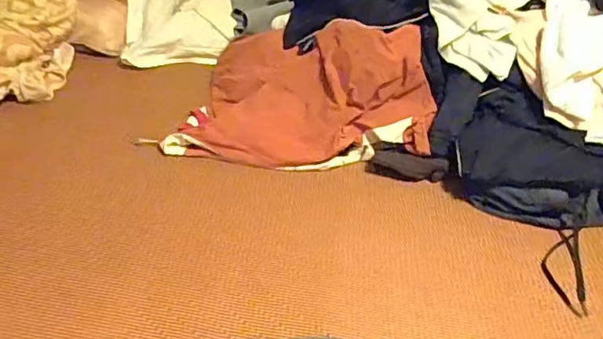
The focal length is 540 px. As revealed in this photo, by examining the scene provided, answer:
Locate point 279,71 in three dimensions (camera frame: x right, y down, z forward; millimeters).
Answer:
(-41, -181, 1000)

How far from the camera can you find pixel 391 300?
2.464 feet

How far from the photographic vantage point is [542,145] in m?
0.89

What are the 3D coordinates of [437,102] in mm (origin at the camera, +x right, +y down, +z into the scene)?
(239, -118, 950)

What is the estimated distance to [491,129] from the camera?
923 millimetres

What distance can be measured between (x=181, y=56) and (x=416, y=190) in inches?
24.77

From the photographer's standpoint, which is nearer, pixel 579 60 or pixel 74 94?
pixel 579 60

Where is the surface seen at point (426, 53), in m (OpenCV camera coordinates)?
(0.218, -0.202, 0.941)

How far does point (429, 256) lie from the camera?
822 mm

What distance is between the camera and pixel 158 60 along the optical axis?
3.974ft

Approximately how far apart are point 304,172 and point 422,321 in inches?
13.37

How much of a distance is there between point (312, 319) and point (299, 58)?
1.623 ft

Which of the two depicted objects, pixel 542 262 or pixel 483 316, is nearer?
pixel 483 316

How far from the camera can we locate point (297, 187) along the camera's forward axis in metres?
0.92

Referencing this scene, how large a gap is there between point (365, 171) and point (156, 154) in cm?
36.8

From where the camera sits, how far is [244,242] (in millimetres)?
812

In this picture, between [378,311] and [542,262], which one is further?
[542,262]

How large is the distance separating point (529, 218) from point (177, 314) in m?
0.58

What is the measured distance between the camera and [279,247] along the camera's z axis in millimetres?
816

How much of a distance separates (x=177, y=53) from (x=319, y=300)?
0.72 m

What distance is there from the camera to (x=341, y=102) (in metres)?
0.94

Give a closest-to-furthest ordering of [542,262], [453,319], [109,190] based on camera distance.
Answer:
[453,319]
[542,262]
[109,190]

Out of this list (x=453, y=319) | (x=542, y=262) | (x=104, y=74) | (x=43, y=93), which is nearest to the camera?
(x=453, y=319)
